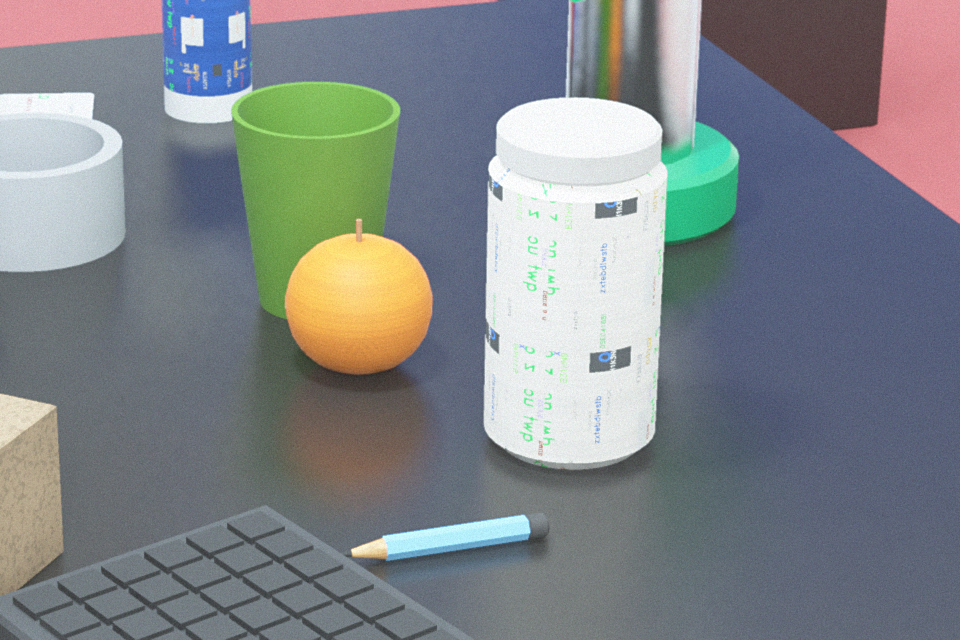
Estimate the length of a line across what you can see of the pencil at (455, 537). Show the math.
True size ≈ 8.3 cm
Edges: (343, 554), (548, 523)
Size in pixels = √((548 - 343)² + (554 - 523)²) = 207 px
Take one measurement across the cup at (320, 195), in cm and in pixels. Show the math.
True size ≈ 6.7 cm
Edges: (245, 207), (389, 185)
Size in pixels = √((389 - 245)² + (207 - 185)²) = 146 px
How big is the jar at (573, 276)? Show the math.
True size ≈ 15.3 cm
Edges: (567, 468), (580, 98)
Size in pixels = √((580 - 567)² + (468 - 98)²) = 370 px
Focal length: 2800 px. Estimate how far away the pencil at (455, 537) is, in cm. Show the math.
Depth = focal length × true size / size in pixels = 2800 × 8.3 / 207 = 112.3 cm
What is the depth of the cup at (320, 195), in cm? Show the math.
Depth = focal length × true size / size in pixels = 2800 × 6.7 / 146 = 128.5 cm
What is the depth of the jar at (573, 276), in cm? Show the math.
Depth = focal length × true size / size in pixels = 2800 × 15.3 / 370 = 115.8 cm
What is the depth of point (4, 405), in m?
1.06
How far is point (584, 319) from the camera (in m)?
1.13
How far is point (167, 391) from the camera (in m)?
1.23
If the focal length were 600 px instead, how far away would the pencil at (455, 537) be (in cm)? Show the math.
Depth = focal length × true size / size in pixels = 600 × 8.3 / 207 = 24.1 cm
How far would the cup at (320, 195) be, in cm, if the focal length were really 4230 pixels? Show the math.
Depth = focal length × true size / size in pixels = 4230 × 6.7 / 146 = 194.1 cm
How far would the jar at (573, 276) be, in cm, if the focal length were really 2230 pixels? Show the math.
Depth = focal length × true size / size in pixels = 2230 × 15.3 / 370 = 92.2 cm
